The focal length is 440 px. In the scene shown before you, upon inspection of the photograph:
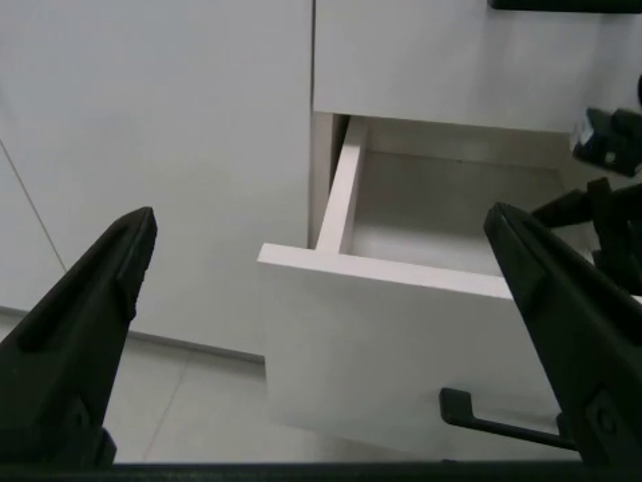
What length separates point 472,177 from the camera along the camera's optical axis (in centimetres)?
65.4

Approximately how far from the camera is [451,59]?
382 millimetres

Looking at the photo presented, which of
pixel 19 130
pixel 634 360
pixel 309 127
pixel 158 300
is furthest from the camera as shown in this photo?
pixel 158 300

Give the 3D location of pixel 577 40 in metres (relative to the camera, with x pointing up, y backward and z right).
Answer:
(0.159, -0.360, 0.202)

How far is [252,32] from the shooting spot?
1.276 ft

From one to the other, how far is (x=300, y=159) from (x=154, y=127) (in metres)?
0.163

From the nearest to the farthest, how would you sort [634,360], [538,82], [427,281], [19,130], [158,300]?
[634,360]
[427,281]
[538,82]
[19,130]
[158,300]

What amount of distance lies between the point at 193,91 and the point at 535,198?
47.7 cm

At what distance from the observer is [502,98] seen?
39.7cm

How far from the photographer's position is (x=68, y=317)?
84 mm

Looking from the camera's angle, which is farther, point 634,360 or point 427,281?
point 427,281

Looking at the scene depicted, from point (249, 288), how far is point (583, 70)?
1.458 ft

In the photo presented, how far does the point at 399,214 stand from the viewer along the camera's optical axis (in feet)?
1.946

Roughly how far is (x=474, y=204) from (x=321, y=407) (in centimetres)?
37.1

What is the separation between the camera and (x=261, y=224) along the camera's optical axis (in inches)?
20.77

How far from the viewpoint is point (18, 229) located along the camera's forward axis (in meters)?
0.608

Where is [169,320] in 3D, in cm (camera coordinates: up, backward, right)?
(-12.9, -68.7, -24.7)

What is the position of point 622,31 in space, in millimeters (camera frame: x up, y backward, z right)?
(161, -353, 231)

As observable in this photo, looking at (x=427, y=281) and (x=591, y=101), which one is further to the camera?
(x=591, y=101)

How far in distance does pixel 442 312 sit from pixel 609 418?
20.0 centimetres

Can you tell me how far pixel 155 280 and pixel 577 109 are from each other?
1.805 ft

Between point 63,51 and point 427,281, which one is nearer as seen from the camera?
point 427,281

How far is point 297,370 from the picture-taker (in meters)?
0.348
